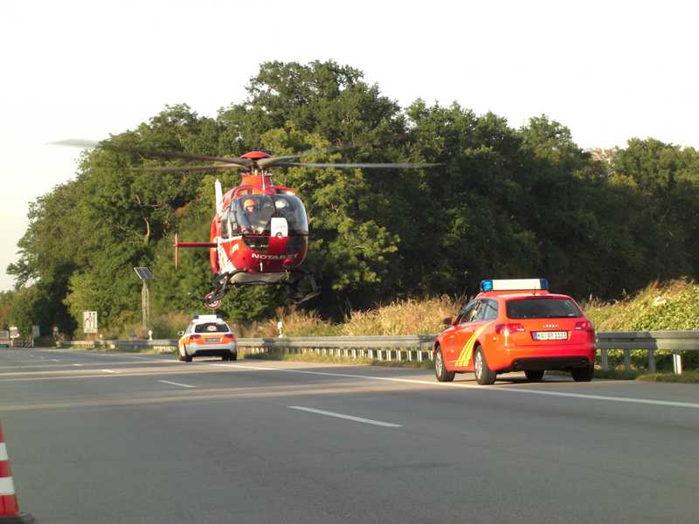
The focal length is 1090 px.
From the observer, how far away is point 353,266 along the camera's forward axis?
6197 cm

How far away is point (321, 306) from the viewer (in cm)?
6669

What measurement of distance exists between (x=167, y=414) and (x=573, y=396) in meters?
5.49

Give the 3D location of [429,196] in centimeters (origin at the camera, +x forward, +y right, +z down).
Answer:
(7094, 523, -425)

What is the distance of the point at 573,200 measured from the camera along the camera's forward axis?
7894cm

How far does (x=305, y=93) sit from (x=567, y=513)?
66458 mm

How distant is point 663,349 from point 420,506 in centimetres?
1317

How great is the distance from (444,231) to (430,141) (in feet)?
19.5

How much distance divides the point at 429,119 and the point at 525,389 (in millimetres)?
56118

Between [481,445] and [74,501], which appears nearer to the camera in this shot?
[74,501]

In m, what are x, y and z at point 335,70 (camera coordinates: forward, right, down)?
(71.62, -0.95, -12.66)

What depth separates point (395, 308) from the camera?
116 feet

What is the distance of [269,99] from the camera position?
7156 cm

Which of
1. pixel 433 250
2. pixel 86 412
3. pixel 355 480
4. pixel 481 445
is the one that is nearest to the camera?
pixel 355 480

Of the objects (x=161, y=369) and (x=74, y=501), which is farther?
(x=161, y=369)

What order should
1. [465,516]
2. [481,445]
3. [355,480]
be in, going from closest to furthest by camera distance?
[465,516] < [355,480] < [481,445]

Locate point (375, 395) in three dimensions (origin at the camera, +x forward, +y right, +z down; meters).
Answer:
(16.62, 0.39, 2.04)

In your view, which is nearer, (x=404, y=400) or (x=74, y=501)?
(x=74, y=501)

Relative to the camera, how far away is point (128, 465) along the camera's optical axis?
9.27m

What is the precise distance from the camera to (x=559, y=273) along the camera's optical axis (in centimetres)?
7712

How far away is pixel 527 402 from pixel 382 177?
5501cm

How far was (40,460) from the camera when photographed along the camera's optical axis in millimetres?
9797

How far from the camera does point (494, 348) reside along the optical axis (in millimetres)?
17453
